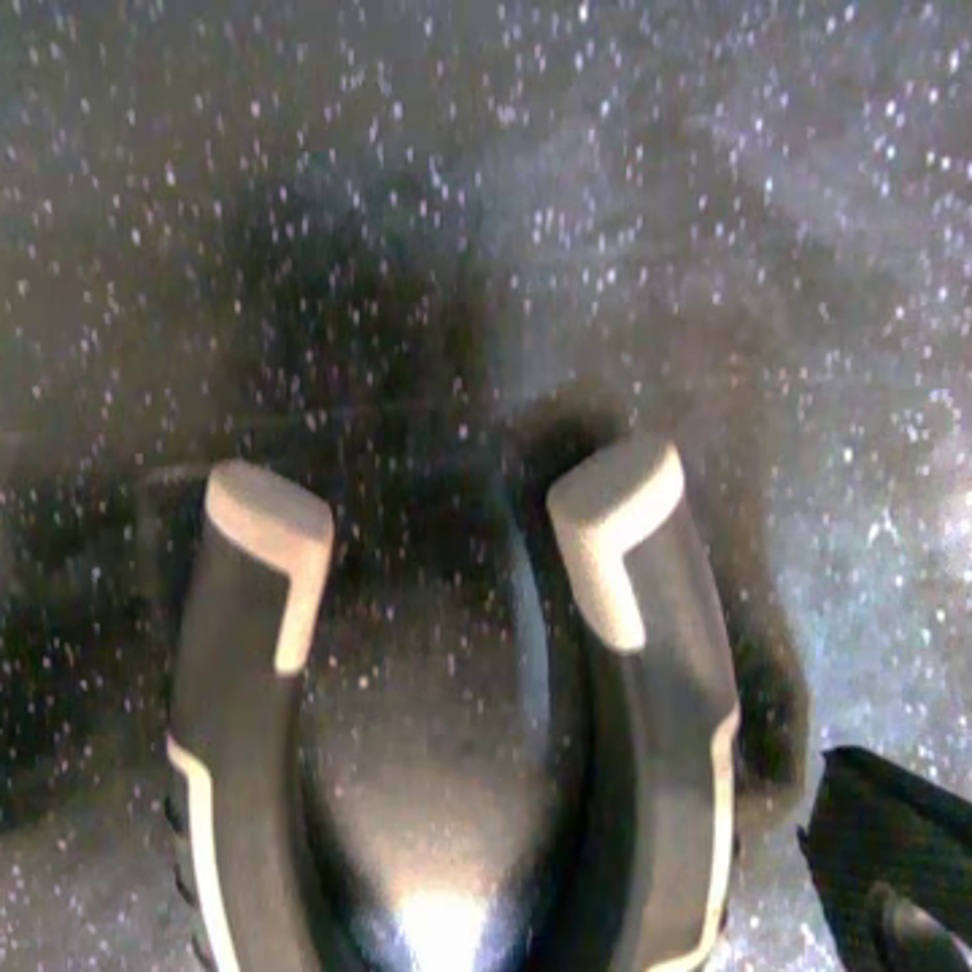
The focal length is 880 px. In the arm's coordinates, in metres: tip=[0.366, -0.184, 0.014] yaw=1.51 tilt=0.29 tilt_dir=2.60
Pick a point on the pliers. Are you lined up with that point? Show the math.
Pliers: at (238, 665)
Where the gripper would land: (366, 810)
Offset right in the image ≈ -0.012 m
Offset up in the image ≈ 0.022 m
Image right, in the arm's axes = (cos(yaw), sin(yaw)) = (cos(1.51), sin(1.51)) = (0.061, 0.998)
Image up, in the arm's axes = (-sin(yaw), cos(yaw)) = (-0.998, 0.061)
Move = offset right · image right + offset up · image up = -0.012 · (0.061, 0.998) + 0.022 · (-0.998, 0.061) = (-0.023, -0.011) m
Target = tip + move = (0.366, -0.184) + (-0.023, -0.011) = (0.343, -0.195) m
Length of the move = √((-0.023)² + (-0.011)²) = 0.025 m
Lined up (within 0.02 m)? 0.025 ≥ 0.02, so no
